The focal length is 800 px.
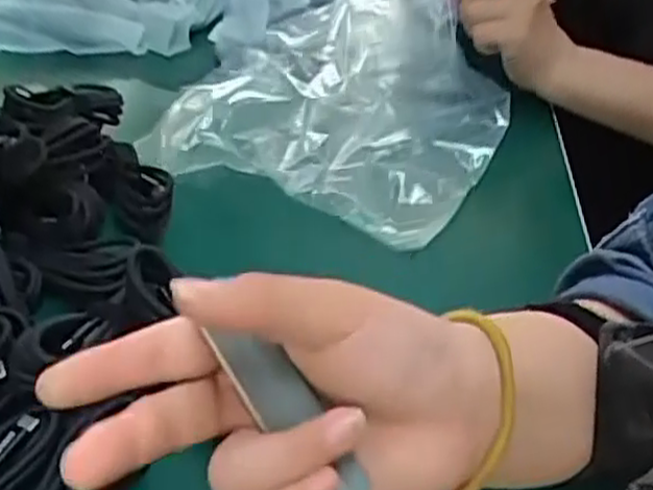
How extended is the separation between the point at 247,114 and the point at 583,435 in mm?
364

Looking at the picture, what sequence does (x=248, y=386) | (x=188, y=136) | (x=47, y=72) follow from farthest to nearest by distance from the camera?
(x=47, y=72), (x=188, y=136), (x=248, y=386)

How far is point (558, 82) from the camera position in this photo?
0.668 meters

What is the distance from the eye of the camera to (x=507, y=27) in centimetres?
61.9

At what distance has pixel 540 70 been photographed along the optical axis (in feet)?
2.146

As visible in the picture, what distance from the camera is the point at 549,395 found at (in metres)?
0.284

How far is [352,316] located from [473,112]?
16.59 inches

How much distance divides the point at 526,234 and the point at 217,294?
1.391ft

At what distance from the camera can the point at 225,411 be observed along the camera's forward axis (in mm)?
261

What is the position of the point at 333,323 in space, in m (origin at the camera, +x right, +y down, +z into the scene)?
(0.002, 0.023, 0.237)

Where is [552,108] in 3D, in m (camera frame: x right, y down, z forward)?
(0.191, -0.115, 0.666)

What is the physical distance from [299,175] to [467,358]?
298 mm

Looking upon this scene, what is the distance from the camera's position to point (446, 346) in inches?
9.98

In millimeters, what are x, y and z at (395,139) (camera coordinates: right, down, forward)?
(52, -80, 598)

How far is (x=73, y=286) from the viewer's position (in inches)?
16.72

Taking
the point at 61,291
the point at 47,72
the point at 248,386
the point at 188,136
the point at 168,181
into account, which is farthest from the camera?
the point at 47,72

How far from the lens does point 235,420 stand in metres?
0.260

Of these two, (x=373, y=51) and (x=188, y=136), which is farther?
(x=373, y=51)

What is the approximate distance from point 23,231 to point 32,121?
0.217 feet

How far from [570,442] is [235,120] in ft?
1.218

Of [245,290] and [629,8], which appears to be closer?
[245,290]

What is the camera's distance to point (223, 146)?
1.852 ft
